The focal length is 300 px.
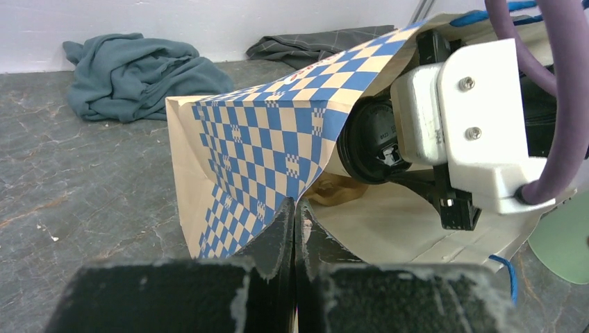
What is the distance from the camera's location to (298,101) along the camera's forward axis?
0.138 meters

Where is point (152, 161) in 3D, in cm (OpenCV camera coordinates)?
(-20.6, -0.8, 41.9)

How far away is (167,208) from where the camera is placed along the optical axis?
376mm

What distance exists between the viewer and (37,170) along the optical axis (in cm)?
36.8

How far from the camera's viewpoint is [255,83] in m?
0.611

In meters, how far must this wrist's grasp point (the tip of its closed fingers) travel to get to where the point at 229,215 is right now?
0.091

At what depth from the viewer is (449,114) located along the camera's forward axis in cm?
11.9

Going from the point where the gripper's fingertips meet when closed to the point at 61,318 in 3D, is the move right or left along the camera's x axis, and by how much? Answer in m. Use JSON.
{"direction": "left", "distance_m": 0.022}

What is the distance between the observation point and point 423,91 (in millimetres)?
123

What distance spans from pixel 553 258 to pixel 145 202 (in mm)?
596

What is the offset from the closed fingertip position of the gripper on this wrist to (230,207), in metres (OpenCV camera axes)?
(-0.049, 0.011, 0.073)

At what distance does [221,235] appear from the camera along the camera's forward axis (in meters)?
0.231

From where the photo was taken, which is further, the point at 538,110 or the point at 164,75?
the point at 164,75

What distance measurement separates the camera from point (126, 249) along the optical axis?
1.087 feet

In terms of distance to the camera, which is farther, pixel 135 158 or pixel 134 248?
pixel 135 158

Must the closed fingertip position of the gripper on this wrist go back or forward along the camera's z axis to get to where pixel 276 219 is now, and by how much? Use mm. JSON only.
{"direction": "back", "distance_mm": 37}

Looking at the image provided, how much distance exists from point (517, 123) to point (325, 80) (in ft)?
0.268

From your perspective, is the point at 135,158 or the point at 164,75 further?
the point at 164,75

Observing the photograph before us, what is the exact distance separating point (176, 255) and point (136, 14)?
43.8 centimetres

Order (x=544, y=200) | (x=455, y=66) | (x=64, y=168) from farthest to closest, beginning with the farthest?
(x=64, y=168) → (x=455, y=66) → (x=544, y=200)

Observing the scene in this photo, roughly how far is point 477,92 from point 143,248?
1.150 ft

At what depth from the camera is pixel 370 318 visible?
0.030 m

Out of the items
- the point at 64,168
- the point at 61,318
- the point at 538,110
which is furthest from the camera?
the point at 64,168

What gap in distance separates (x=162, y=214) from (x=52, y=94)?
0.285 metres

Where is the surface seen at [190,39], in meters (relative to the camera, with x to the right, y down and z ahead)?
(-0.219, -0.257, 0.601)

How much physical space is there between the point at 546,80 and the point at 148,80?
1.564 ft

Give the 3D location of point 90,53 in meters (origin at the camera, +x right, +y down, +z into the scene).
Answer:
(-0.308, -0.169, 0.439)
